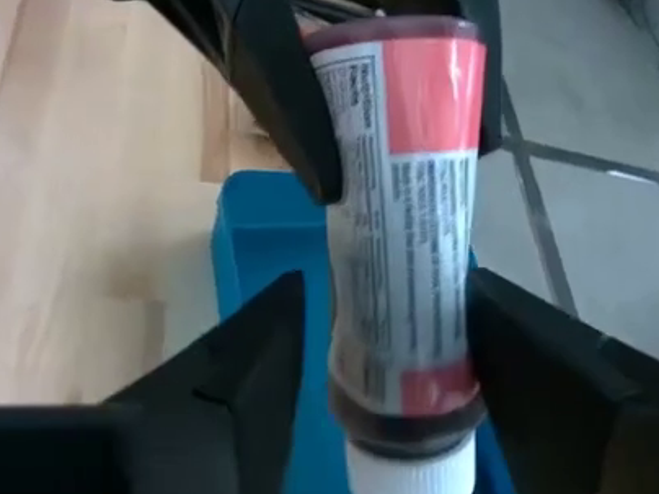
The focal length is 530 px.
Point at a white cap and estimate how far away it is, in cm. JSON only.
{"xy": [433, 481], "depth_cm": 10.2}
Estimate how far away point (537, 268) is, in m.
1.798
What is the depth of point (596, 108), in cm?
246.2
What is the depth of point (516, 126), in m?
2.137
